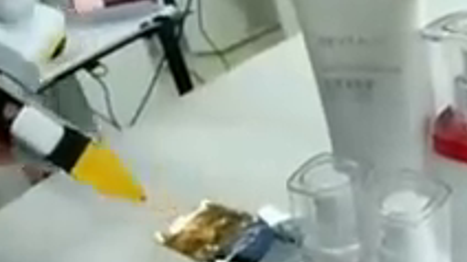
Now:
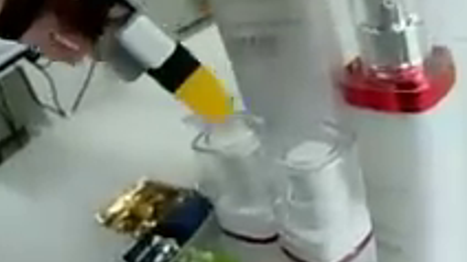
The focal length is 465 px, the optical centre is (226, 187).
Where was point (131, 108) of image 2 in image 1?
[193, 129]
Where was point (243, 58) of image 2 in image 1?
[336, 99]
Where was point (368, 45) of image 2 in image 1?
[462, 99]
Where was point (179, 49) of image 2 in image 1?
moved
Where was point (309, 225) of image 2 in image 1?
out of view
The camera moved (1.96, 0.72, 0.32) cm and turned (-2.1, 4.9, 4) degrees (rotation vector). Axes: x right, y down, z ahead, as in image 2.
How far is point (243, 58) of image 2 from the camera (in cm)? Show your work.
Same point in image 1: (336, 99)
Lens distortion: small
Corrected for the turn = (336, 99) rotated by (2.1, -4.9, -4) degrees = (289, 77)
Shift in x = 289 − 243 = 46 px
Pixels from centre = 289 − 226 = 63 px
Depth = (focal length × move right − pixels from centre × move ahead) / shift = (465 × 1.96 − 63 × 0.32) / 46 = (911.4 − 20.16) / 46 = 891.24 / 46 = 19.4 cm
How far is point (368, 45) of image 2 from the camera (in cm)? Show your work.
Same point in image 1: (462, 99)
Lens distortion: too large to triangulate
Depth by eye ≈ 15.0 cm
